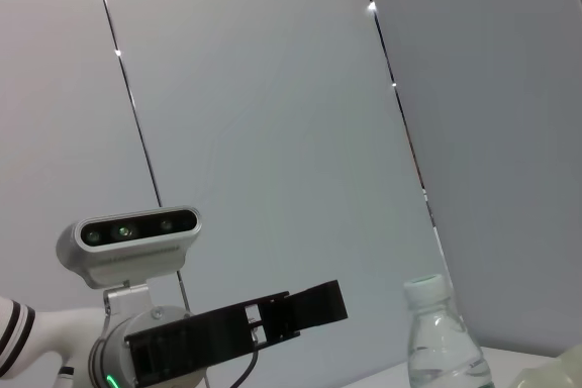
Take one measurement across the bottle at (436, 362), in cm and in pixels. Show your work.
Physical size ≈ 5.4 cm
Opposite edges: (408, 370), (480, 350)
Size in the image = sqrt((480 - 408)^2 + (370 - 350)^2) = 75 px
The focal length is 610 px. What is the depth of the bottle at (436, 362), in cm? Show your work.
Depth = focal length * physical size / size in the image = 610 * 5.4 / 75 = 43.9 cm
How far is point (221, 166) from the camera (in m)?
0.879
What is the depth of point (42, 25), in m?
0.820
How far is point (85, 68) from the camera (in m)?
0.832
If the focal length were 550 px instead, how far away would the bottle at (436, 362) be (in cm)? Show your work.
Depth = focal length * physical size / size in the image = 550 * 5.4 / 75 = 39.6 cm
